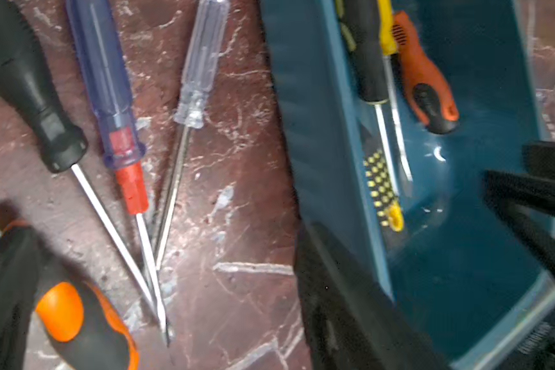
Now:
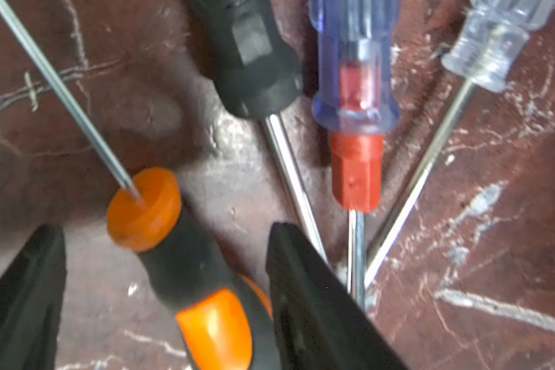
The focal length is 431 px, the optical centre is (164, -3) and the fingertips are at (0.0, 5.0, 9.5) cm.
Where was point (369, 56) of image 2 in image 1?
[121, 123]
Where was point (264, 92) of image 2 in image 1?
[63, 153]
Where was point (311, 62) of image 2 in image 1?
[99, 136]
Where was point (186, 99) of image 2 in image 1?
[29, 175]
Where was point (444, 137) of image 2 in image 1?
[182, 159]
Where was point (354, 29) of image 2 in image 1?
[110, 110]
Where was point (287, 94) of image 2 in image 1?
[77, 152]
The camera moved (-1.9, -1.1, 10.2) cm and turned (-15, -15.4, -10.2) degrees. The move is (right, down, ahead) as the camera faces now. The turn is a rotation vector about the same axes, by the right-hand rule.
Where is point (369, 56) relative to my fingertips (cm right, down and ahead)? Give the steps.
In image 1: (121, 123)
Lens distortion: small
Without the rotation = (121, 123) rotated by (15, 15.4, 10.2) degrees = (226, 8)
Shift in x = 226 - 369 = -143 px
Pixels from centre = 226 - 164 = 62 px
Depth = (focal length * move right - pixels from centre * move ahead) / shift = (431 * (-1.9) - 62 * 10.2) / (-143) = (-818.9 - 632.4) / (-143) = -1451.3 / (-143) = 10.1 cm
Right of the camera = (x - centre x) * depth / focal length = (369 - 164) * 10.1 / 431 = 4.8 cm
Down from the camera = (y - centre y) * depth / focal length = (56 - (-3)) * 10.1 / 431 = 1.4 cm
Offset = (right, down, depth) - fingertips = (4.8, 1.4, 10.1) - (0.0, 5.0, 9.5) = (4.8, -3.6, 0.6) cm
Is that point where the fingertips would close? no
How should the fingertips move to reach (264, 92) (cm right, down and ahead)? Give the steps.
In image 1: (63, 153)
Lens distortion: small
Without the rotation = (63, 153) rotated by (15, 15.4, 10.2) degrees = (169, 23)
Shift in x = 169 - 264 = -95 px
Pixels from centre = 169 - 164 = 5 px
Depth = (focal length * move right - pixels from centre * move ahead) / shift = (431 * (-1.9) - 5 * 10.2) / (-95) = (-818.9 - 51) / (-95) = -869.9 / (-95) = 9.2 cm
Right of the camera = (x - centre x) * depth / focal length = (264 - 164) * 9.2 / 431 = 2.1 cm
Down from the camera = (y - centre y) * depth / focal length = (92 - (-3)) * 9.2 / 431 = 2.0 cm
Offset = (right, down, depth) - fingertips = (2.1, 2.0, 9.2) - (0.0, 5.0, 9.5) = (2.1, -3.0, -0.3) cm
Is that point where the fingertips would close? no
